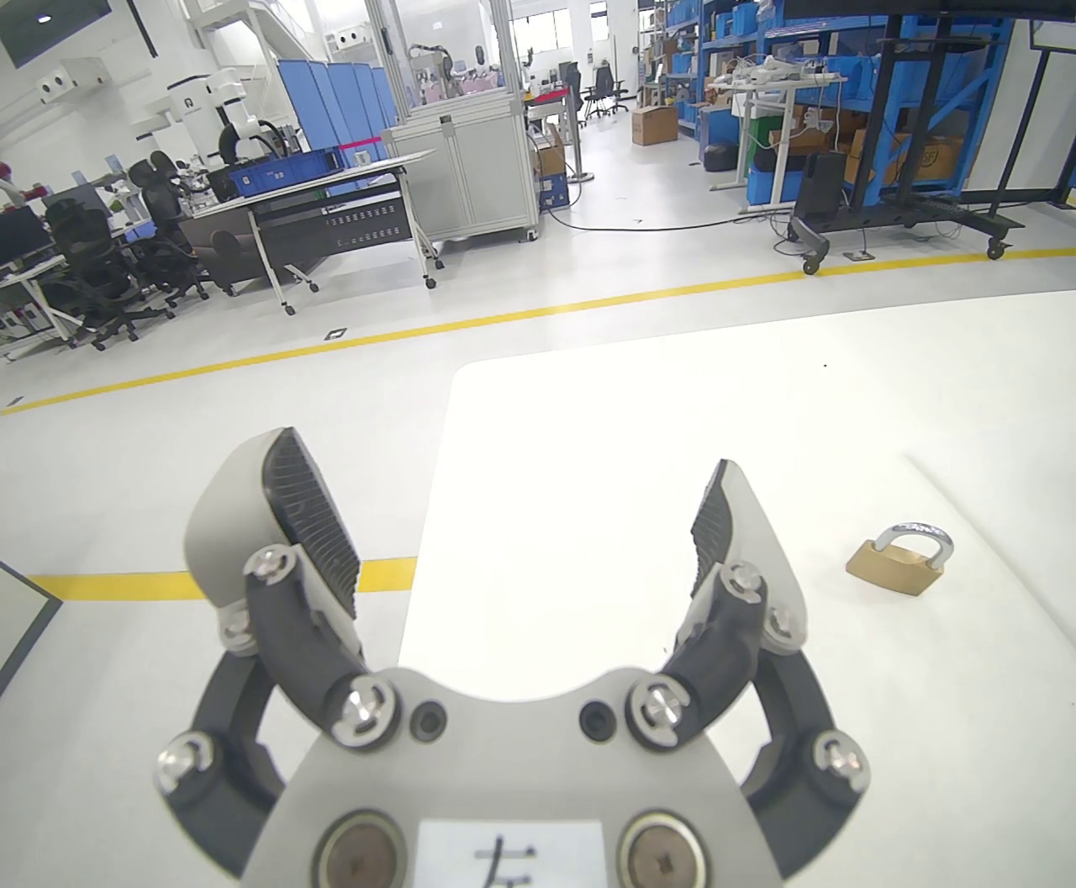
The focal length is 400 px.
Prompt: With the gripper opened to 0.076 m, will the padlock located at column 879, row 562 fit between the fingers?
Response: Yes.

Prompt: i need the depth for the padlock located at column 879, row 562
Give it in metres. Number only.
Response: 0.249

